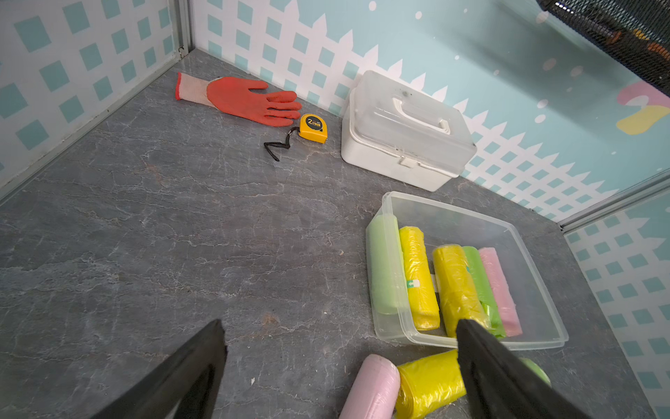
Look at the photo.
I want to know how far the point at (62, 294) is from the camera.
23.1 cm
Distance to the point at (401, 56) exceeds distance to the point at (314, 395) by how much?
23.8 cm
Please determine how far apart the point at (597, 152) and the point at (458, 51) are.
46.4 cm
What distance separates the point at (458, 51) from the camera?
48.7 cm
How far is the point at (314, 395) from the point at (401, 56)?
58.0 cm
Say which is nearer to the lens: the point at (544, 294) or the point at (597, 152).
the point at (544, 294)
